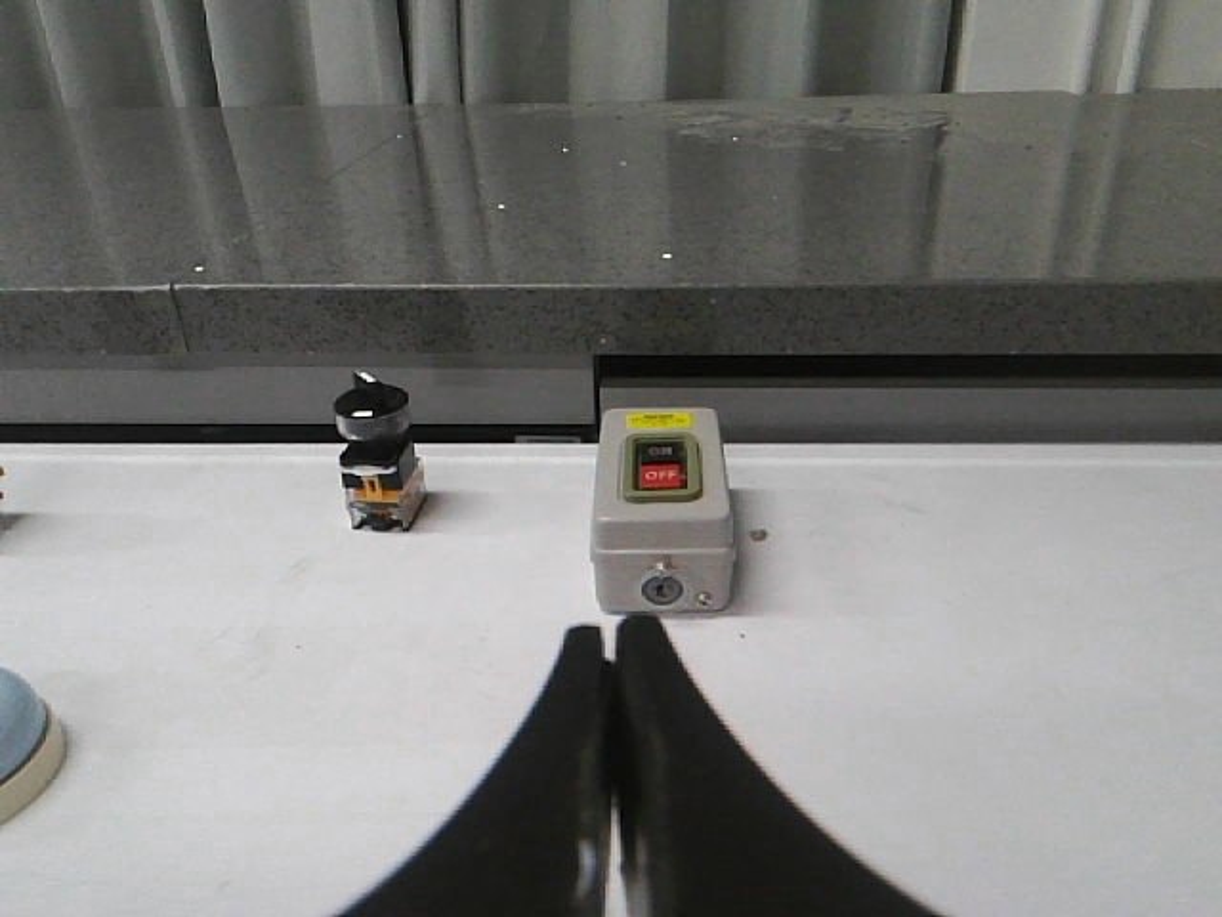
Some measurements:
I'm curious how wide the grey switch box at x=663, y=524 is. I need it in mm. Just about 56 mm.
